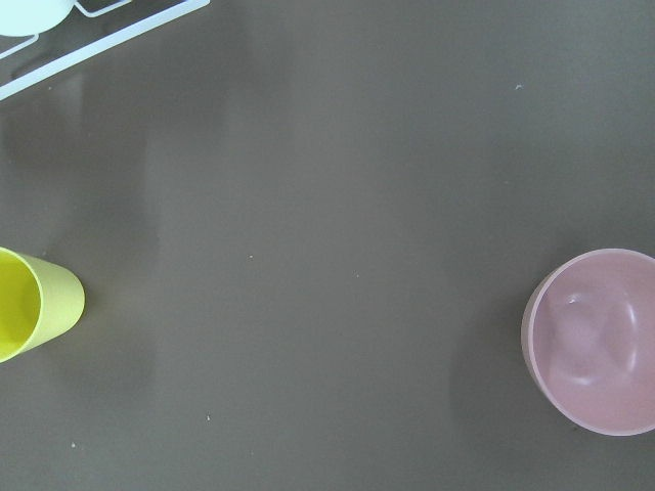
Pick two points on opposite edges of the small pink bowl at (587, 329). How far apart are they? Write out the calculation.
Real span ≈ 12.9 cm
Opposite edges: (588, 253), (588, 428)
Span in pixels = 428 − 253 = 175 px
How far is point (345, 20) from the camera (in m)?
0.410
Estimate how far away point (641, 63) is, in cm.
41.9
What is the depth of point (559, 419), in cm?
39.9
